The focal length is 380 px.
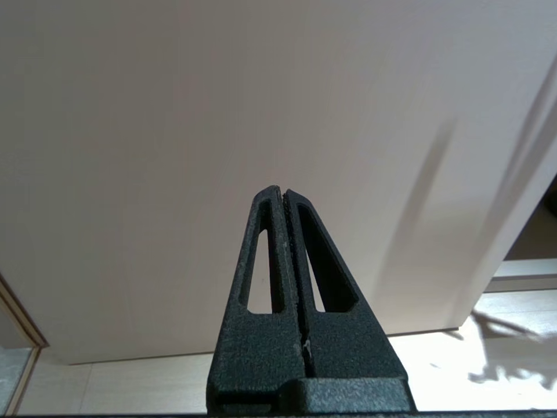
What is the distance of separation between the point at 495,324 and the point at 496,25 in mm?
756

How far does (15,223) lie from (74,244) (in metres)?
0.091

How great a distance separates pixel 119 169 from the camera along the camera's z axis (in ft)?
1.698

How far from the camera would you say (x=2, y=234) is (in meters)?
0.554

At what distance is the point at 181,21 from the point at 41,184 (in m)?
0.306

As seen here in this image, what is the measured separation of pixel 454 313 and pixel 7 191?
93.2cm

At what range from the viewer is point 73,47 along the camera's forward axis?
0.412m

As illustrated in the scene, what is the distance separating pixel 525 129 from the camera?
59.7cm

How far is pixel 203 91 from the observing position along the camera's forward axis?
18.53 inches

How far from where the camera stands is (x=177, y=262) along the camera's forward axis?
2.139 feet

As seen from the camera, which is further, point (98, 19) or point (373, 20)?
point (373, 20)

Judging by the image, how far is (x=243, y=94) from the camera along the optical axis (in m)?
0.483

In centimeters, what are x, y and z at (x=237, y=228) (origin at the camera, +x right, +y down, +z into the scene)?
(-7.1, 3.4, 62.2)

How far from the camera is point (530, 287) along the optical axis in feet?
3.475

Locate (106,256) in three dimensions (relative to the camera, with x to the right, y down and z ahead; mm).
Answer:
(-295, 83, 617)

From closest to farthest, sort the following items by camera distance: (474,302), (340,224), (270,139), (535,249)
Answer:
(270,139)
(340,224)
(474,302)
(535,249)

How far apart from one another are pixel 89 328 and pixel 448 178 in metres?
0.732

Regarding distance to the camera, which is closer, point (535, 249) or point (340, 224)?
point (340, 224)

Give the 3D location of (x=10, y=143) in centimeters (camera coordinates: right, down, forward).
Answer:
(-35.5, -8.6, 46.7)

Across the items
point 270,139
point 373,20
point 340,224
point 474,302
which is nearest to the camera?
point 373,20

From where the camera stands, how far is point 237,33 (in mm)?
436

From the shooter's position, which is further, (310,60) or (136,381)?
(136,381)

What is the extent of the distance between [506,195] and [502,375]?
45.4 cm
